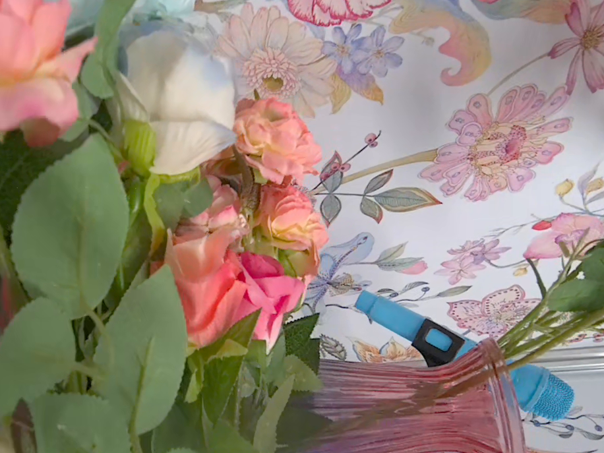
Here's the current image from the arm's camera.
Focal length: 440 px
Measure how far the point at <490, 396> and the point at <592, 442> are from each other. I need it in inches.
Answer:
~24.4 inches.
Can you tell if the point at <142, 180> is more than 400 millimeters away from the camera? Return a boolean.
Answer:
False
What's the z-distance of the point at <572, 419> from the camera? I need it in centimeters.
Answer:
~85.9 centimeters.
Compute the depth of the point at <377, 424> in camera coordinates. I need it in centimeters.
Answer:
~37.3 centimeters.
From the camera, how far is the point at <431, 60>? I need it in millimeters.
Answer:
~507 millimeters.
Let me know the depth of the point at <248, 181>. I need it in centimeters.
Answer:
~27.5 centimeters.
